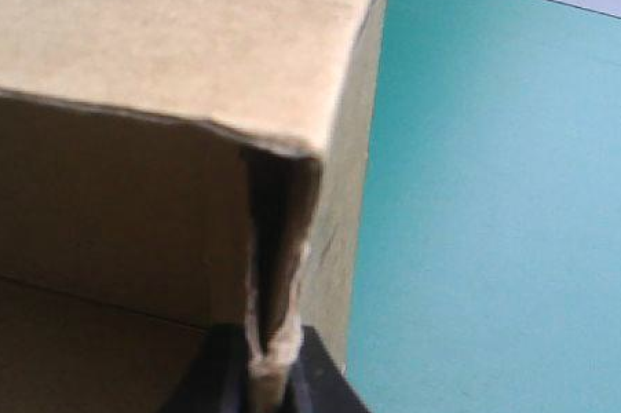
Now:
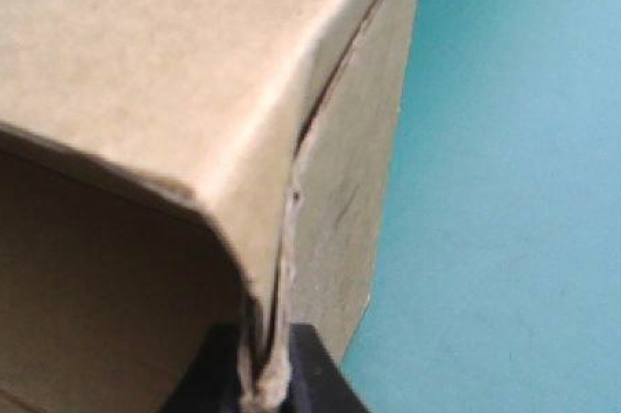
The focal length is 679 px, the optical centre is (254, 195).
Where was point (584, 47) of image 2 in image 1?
[520, 175]
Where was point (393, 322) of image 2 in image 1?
out of view
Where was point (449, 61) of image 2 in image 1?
[385, 191]
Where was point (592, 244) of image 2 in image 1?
[545, 391]
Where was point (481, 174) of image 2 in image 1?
[423, 313]
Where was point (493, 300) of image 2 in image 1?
out of view
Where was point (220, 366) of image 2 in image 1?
on the gripper
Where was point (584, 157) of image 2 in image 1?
[529, 292]
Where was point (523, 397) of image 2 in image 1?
out of view
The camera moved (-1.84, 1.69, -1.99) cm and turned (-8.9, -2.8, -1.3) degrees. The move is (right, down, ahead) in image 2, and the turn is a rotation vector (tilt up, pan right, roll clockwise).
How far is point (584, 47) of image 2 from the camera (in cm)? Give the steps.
In image 1: (520, 175)
Lens distortion: small
Corrected for the turn = (520, 175) rotated by (8.9, 2.8, 1.3) degrees = (565, 73)
Disparity in y = 73 − 47 = 26 px
Pixels from centre = 73 − 195 = -122 px
Depth = (focal length × move down − pixels from centre × move ahead) ÷ disparity = (679 × 1.69 − (-122) × (-1.99)) ÷ 26 = (1147.51 − 242.78) ÷ 26 = 904.73 ÷ 26 = 34.8 cm
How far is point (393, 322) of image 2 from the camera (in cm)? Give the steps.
In image 1: out of view, so can't triangulate
Depth ≈ 27.9 cm
